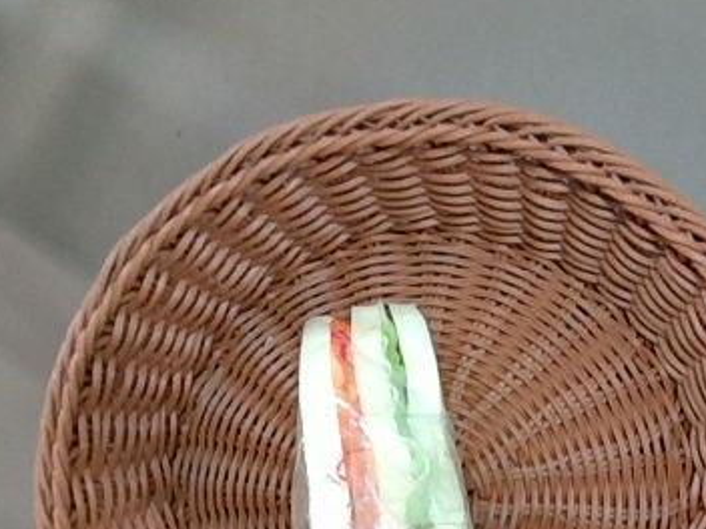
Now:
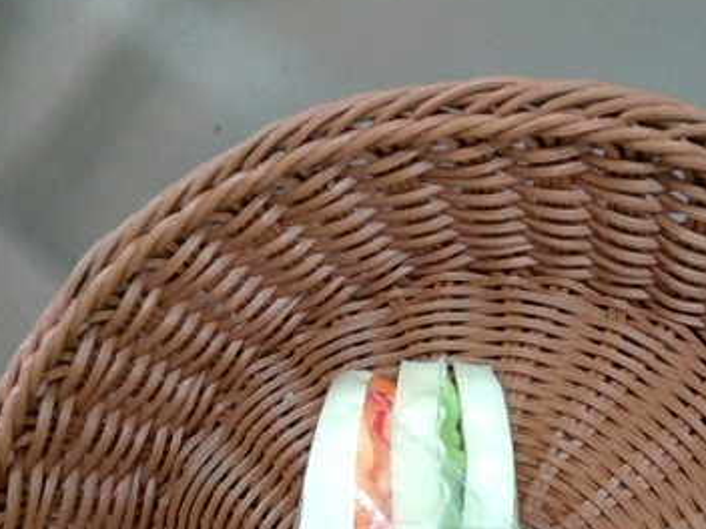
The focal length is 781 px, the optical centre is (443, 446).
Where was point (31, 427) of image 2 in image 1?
[88, 383]
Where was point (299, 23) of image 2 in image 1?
[234, 40]
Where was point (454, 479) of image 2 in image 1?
[399, 384]
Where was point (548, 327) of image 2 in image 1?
[452, 270]
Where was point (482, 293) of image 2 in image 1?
[402, 249]
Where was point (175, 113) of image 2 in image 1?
[142, 122]
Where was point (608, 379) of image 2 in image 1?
[498, 304]
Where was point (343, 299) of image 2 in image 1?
[301, 262]
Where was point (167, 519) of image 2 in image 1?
[190, 440]
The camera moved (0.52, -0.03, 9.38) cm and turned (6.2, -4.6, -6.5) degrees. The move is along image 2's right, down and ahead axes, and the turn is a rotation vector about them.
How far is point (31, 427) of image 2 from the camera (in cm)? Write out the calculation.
Same point in image 1: (88, 383)
Lens distortion: small
With the camera's turn undone = (88, 383) rotated by (-6.2, 4.6, 6.5) degrees = (167, 433)
Parallax in x = 167 - 31 = 136 px
Pixels from centre = 167 - 443 = -276 px
Depth = (focal length * move right - pixels from centre * move ahead) / parallax = (781 * 0.52 - (-276) * 9.38) / 136 = (406.12 - (-2588.88)) / 136 = 2995 / 136 = 22.0 cm
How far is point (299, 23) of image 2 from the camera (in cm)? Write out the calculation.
Same point in image 1: (234, 40)
Lens distortion: small
With the camera's turn undone = (234, 40) rotated by (-6.2, 4.6, 6.5) degrees = (348, 131)
Parallax in y = 131 - 23 = 108 px
Pixels from centre = 131 - 446 = -315 px
Depth = (focal length * move down - pixels from centre * move ahead) / parallax = (781 * (-0.03) - (-315) * 9.38) / 108 = (-23.43 - (-2954.7)) / 108 = 2931.27 / 108 = 27.1 cm
